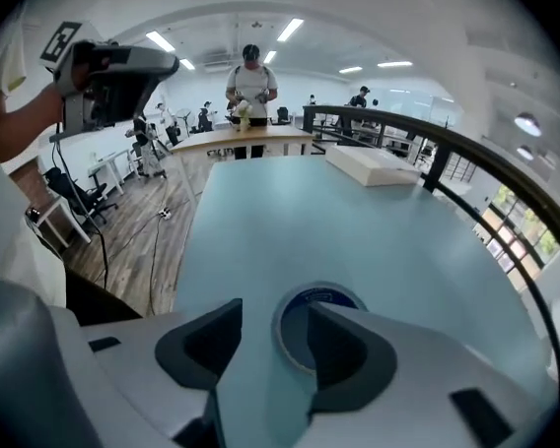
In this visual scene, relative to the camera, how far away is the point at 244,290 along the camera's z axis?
17.8 centimetres

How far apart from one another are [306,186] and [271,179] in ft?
0.336

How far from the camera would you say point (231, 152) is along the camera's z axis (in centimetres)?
324.1

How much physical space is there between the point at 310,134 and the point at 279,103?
5322 millimetres

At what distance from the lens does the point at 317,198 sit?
0.348 m

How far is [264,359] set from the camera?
11.9cm

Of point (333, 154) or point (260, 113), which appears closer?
point (333, 154)

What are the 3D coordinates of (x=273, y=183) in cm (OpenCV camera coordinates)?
(-1.7, -11.2, 40.1)

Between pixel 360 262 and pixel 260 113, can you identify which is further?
pixel 260 113

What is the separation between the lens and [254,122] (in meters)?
1.515

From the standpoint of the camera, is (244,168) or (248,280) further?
(244,168)

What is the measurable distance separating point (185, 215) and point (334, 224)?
173.9cm

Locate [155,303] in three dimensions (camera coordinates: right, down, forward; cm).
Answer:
(-90.2, 57.5, 79.3)

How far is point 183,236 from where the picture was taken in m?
1.295

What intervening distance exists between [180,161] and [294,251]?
4.276ft

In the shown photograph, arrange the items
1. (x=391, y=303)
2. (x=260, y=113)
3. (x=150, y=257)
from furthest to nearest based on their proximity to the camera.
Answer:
1. (x=260, y=113)
2. (x=150, y=257)
3. (x=391, y=303)

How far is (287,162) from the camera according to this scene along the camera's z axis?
529 millimetres

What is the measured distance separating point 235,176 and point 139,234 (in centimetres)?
167.5

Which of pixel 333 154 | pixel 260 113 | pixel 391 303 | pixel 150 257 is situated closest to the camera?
pixel 391 303

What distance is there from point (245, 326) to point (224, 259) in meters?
0.103

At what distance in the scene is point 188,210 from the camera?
1604 mm

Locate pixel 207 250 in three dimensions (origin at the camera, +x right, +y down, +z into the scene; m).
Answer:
(-0.118, 0.043, 0.224)

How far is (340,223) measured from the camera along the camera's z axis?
28.1 cm
